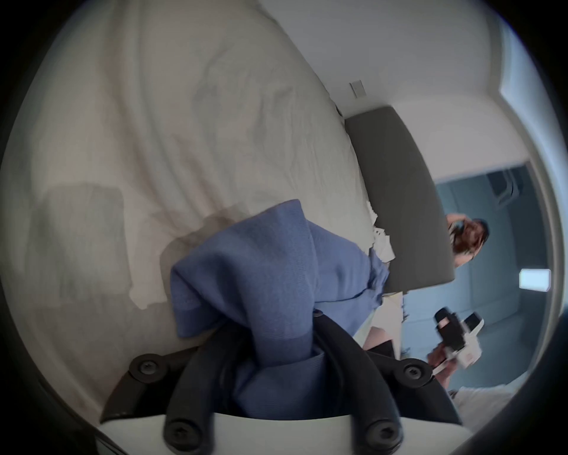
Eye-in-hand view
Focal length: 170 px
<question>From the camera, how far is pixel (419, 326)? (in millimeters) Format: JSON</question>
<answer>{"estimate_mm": 2827}</answer>
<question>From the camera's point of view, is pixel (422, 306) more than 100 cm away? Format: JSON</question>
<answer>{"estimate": true}</answer>
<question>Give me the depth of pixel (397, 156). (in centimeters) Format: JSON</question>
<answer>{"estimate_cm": 96.0}</answer>
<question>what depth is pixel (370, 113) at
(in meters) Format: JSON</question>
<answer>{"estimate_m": 1.129}</answer>
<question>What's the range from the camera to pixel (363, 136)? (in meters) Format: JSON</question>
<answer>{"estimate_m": 1.147}</answer>
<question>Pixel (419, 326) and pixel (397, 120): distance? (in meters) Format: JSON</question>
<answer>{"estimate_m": 4.518}</answer>
